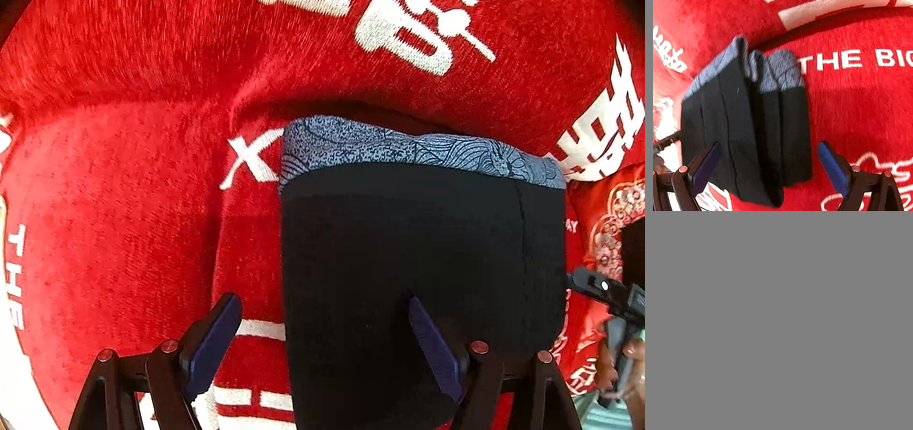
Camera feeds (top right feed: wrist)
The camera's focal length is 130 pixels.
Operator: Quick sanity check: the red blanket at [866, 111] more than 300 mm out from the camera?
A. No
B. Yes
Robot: A. No
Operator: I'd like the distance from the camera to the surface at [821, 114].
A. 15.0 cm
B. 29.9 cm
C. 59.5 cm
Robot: A. 15.0 cm
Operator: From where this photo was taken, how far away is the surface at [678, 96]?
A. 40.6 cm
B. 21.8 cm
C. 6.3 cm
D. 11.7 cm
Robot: A. 40.6 cm
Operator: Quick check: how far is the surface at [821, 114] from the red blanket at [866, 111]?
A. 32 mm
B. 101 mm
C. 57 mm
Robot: C. 57 mm
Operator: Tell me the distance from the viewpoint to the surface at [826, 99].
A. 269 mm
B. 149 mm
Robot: B. 149 mm
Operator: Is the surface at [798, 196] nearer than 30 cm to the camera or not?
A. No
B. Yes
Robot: B. Yes
